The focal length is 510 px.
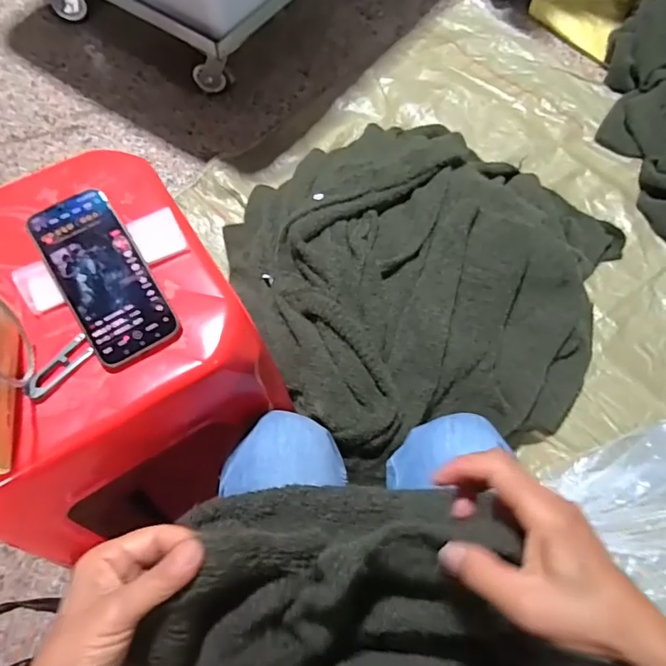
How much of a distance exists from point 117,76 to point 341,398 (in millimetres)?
1049

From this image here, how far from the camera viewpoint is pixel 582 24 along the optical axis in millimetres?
1306

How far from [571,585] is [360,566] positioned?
12.5 centimetres

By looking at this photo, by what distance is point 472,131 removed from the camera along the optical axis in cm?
118.6

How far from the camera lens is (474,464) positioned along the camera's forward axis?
1.058 feet

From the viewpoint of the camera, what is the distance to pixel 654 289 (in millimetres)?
1029

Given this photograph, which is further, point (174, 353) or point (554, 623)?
point (174, 353)

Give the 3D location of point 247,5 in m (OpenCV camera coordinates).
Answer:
(-0.178, -0.679, 1.066)

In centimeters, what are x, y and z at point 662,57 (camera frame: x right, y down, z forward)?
(75.9, -63.6, 118.7)

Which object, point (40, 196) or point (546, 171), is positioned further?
point (546, 171)

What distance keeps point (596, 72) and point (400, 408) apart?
1076 millimetres

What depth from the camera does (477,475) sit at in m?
0.321

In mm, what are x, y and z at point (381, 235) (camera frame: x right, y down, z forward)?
(77, -156, 821)

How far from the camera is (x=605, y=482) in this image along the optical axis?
870 mm

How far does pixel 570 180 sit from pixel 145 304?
1024mm

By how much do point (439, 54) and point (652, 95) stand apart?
19.57 inches

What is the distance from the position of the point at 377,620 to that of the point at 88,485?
300 mm

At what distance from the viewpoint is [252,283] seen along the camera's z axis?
0.821 meters

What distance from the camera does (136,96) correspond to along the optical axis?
1.230 meters

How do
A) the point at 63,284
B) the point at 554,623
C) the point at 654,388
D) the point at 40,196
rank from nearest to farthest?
the point at 554,623 < the point at 63,284 < the point at 40,196 < the point at 654,388

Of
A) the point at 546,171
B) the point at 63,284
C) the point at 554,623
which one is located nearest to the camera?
the point at 554,623

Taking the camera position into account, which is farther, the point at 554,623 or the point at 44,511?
the point at 44,511

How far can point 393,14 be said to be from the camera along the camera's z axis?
4.466 feet
